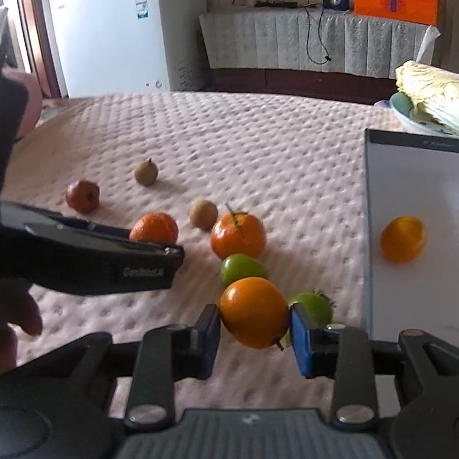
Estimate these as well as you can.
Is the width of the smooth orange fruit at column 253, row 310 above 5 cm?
Nope.

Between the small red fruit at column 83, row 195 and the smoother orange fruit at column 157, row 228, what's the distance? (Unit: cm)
11.7

